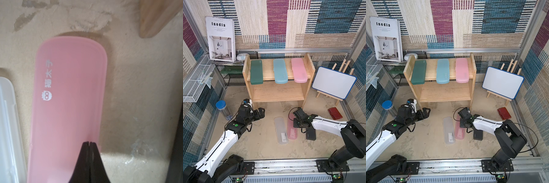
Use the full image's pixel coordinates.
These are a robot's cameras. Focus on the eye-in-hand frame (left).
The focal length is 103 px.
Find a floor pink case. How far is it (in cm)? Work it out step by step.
Position in the image: (69, 94)
Edge pixels: (32, 108), (101, 113)
Span in the image = sqrt((101 - 32)**2 + (113 - 108)**2) = 69 px
Actual span ~ 8.0 cm
Depth = focal length * actual span / span in the image = 103 * 8.0 / 69 = 11.9 cm
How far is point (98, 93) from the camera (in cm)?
11.0
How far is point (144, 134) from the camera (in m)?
0.11
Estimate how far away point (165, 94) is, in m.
0.10
